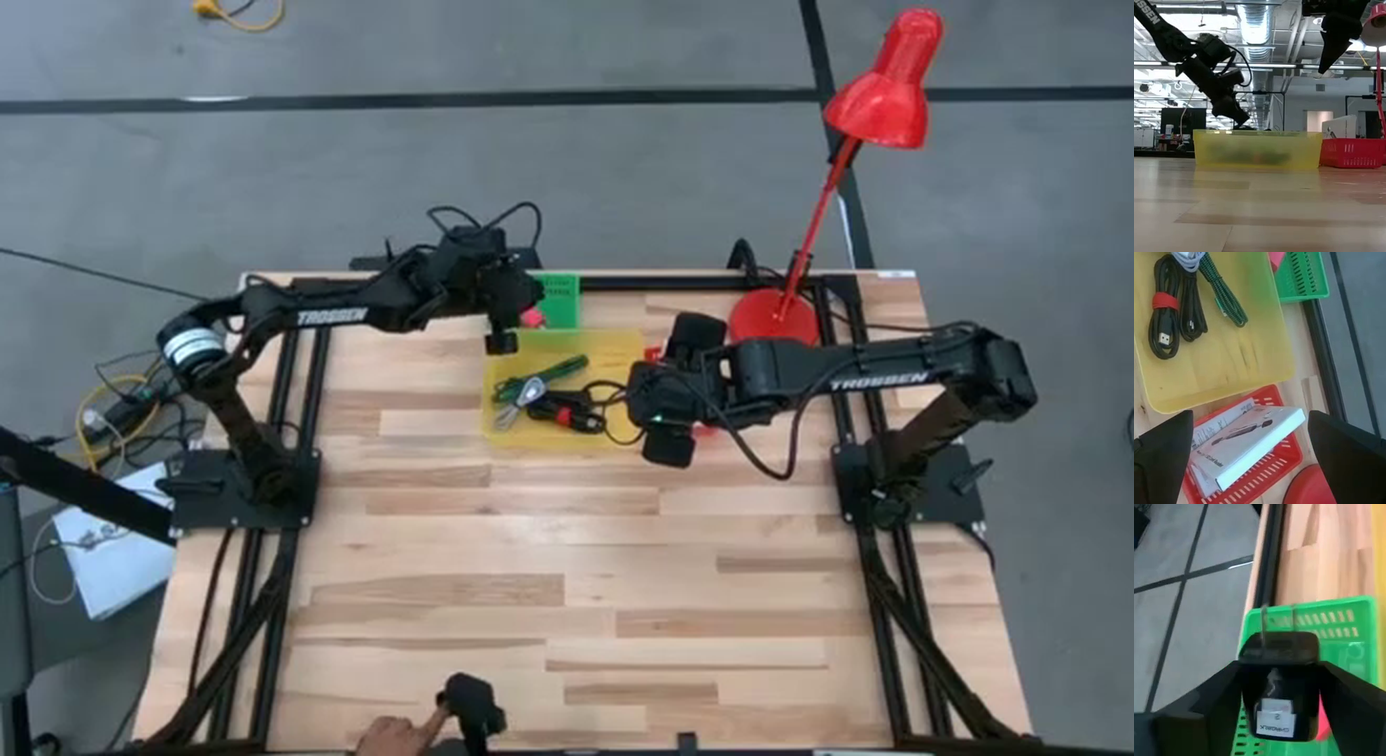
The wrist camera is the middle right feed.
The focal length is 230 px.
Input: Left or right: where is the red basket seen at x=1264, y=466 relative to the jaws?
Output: Right
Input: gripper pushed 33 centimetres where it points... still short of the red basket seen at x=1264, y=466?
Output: No
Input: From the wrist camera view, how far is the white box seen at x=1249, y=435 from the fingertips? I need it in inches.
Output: 5.4 inches
